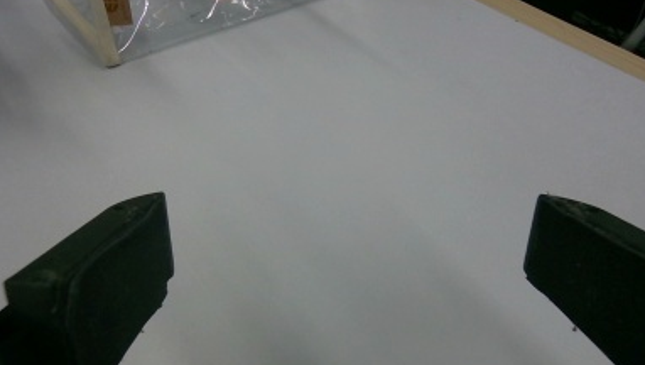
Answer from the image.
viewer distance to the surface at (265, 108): 0.26 meters
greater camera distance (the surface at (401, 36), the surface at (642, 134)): The surface at (401, 36)
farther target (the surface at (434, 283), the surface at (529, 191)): The surface at (529, 191)
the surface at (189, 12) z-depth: 0.33 meters
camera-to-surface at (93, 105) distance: 0.24 meters
